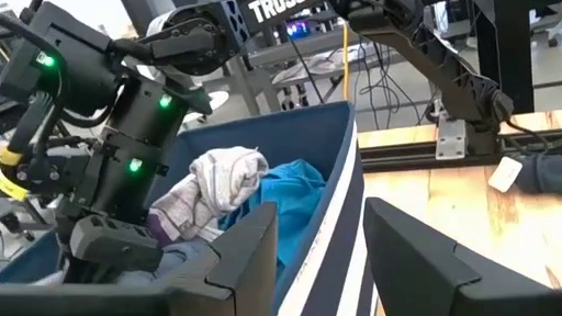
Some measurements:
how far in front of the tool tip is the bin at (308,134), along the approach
30.7 cm.
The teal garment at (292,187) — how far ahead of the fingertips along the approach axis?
23.2 cm.
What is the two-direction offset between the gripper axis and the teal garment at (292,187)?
Left 1.2 cm and down 10.1 cm.
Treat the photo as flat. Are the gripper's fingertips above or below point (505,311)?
Above.
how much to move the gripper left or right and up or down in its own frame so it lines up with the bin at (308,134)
Right 0.7 cm and down 6.8 cm.
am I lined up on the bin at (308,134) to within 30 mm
No.
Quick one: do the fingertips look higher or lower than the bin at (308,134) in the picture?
Lower.
